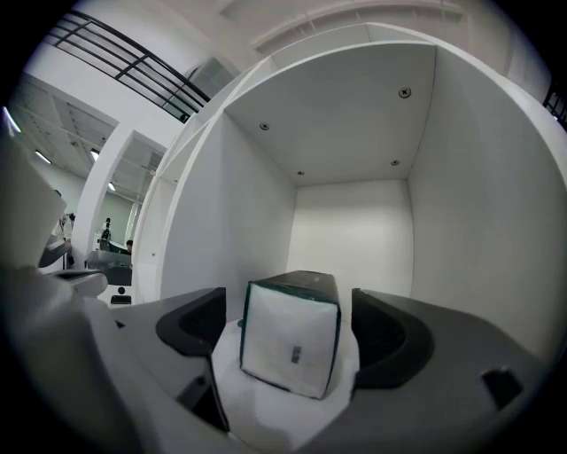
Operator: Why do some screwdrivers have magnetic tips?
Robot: A magnetic tip holds steel screws in place so they don't fall off while you position them.
Operator: Tell me how far into the scene the surface at 322,199 sits, measured from the camera.
Robot: 29.5 centimetres
Operator: how far away is the surface at 390,179 from the surface at 322,199
Robot: 15.2 centimetres
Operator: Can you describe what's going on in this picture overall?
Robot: A gripper with dark jaws is at a white shelving compartment, with a white and dark green package between its fingers. The room beyond is bright, with white walls, ceiling lights and a black railing up above. Some equipment can be seen in the background on the left.
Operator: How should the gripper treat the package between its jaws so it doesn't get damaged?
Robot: Squeeze it gently from both sides, just firmly enough to keep it from slipping without crushing it.
Operator: What's the as-the-crow-flies distance from the surface at 257,156 to the surface at 261,161?
Robot: 1.3 centimetres
Operator: I'd like to know the distance between the green-and-white tissue pack @ 290,341 and the surface at 307,246.
Robot: 21.8 centimetres
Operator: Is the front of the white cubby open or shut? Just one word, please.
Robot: Open
